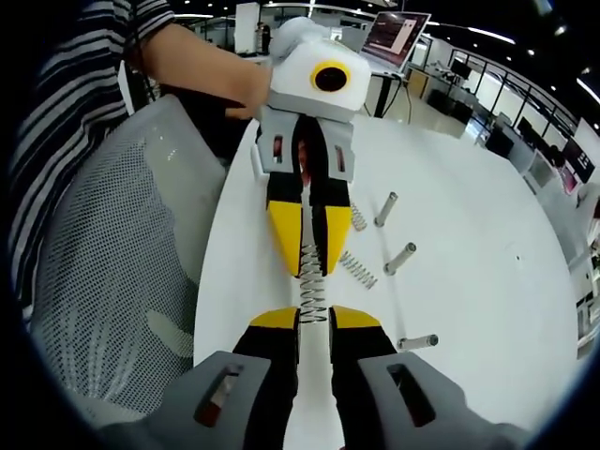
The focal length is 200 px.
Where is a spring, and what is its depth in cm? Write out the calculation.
Pixel: (313, 313)
Edges: (300, 284), (323, 283)
Apparent size = √((323 - 300)² + (284 - 283)²) = 23 px
Real size ≈ 1.5 cm
Distance = focal length · real size / apparent size = 200 · 1.5 / 23 = 13.0 cm
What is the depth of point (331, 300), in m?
0.199
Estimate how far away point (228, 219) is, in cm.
25.4
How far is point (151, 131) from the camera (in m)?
0.168
